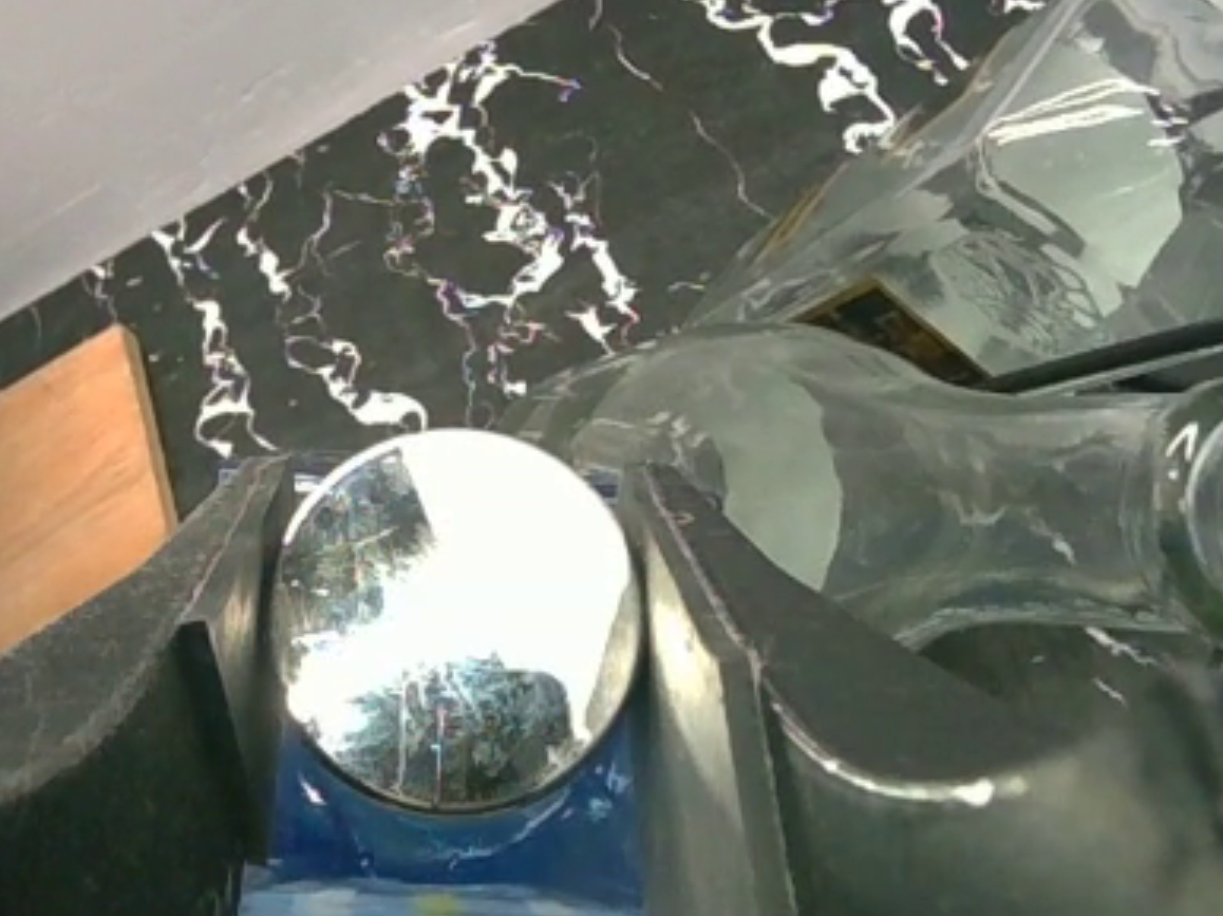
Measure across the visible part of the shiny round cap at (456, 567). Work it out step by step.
Actual size ≈ 3.2 cm
Edges: (456, 432), (456, 809)
Size in pixels = 809 - 432 = 377 px
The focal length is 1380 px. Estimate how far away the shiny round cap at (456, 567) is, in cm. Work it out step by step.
Distance = focal length × actual size / size in pixels = 1380 × 3.2 / 377 = 11.7 cm
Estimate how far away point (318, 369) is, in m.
0.557
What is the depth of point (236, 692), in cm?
9.8
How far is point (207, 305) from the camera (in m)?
0.609
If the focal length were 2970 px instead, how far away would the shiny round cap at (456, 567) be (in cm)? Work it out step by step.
Distance = focal length × actual size / size in pixels = 2970 × 3.2 / 377 = 25.2 cm
